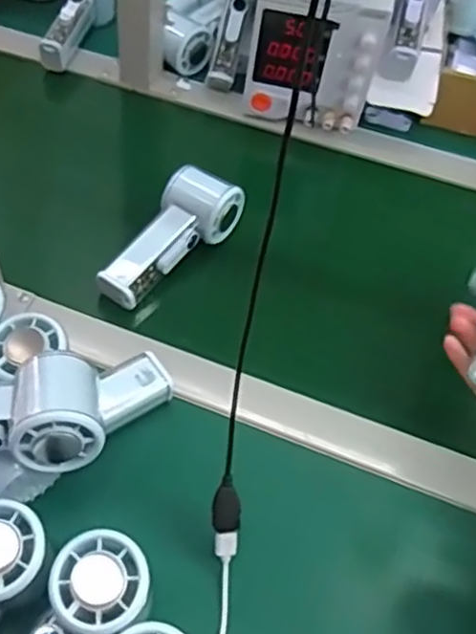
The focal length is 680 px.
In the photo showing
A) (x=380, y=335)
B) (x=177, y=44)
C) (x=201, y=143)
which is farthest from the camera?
(x=380, y=335)

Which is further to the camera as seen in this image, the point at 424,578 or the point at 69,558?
the point at 424,578

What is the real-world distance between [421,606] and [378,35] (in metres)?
0.485

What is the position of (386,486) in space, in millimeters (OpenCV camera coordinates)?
(105, 120, 512)

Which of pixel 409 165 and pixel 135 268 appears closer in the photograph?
pixel 135 268

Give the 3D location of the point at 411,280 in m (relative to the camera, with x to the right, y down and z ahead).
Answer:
(0.219, -0.048, 0.892)

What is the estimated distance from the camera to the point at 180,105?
0.791 metres

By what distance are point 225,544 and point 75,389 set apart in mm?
141

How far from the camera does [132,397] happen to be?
0.503 meters

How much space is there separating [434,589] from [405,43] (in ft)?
1.691

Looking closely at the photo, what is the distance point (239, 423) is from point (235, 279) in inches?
15.26

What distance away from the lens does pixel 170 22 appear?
730 mm

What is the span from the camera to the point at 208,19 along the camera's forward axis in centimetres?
79.8

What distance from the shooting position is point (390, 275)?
2.936 feet

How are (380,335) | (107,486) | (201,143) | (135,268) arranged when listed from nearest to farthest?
(107,486)
(135,268)
(201,143)
(380,335)

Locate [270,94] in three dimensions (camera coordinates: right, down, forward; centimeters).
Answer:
(3.4, -23.7, 71.7)

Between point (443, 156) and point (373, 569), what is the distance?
443 mm

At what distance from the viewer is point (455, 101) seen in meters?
0.792

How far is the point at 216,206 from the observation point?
0.604m

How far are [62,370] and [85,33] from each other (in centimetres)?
54.5

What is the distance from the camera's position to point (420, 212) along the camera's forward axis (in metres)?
0.866

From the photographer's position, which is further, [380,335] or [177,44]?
[380,335]

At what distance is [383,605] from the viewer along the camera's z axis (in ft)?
1.630
